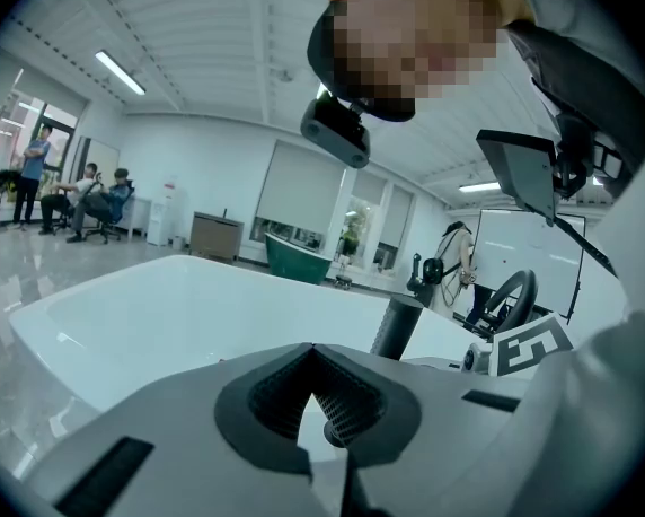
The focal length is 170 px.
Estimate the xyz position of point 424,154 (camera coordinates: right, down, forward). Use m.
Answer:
(1.928, -1.951, 2.675)

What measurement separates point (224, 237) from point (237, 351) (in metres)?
2.30

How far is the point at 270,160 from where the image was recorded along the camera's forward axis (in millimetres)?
2943

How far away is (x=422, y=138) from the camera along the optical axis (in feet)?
7.46

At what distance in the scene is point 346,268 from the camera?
12.190 feet

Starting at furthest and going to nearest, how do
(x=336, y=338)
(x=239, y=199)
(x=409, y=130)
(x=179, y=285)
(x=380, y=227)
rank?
(x=380, y=227), (x=239, y=199), (x=409, y=130), (x=336, y=338), (x=179, y=285)

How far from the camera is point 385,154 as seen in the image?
124.51 inches

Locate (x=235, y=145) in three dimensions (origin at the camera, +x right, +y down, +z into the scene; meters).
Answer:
(-1.635, -2.185, 2.671)

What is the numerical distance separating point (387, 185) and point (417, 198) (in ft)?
2.99

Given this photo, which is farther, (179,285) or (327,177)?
(327,177)

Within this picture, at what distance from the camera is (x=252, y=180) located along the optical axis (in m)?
2.91

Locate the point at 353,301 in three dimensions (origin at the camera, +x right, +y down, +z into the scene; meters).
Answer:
(0.146, 0.203, 0.777)

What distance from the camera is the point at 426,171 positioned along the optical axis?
3210 millimetres

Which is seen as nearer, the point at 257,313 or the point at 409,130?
the point at 257,313

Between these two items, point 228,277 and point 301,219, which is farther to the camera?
point 301,219

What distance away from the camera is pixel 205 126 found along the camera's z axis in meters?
2.40

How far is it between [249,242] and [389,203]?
3.21 m

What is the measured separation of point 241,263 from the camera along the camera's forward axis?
9.457 ft

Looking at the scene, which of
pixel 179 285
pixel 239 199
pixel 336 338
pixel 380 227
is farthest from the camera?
pixel 380 227

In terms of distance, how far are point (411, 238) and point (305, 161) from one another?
3.04 metres

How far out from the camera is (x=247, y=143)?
2.74m

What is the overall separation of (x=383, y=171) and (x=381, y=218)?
111.4 centimetres

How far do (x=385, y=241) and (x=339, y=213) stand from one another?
4.282ft
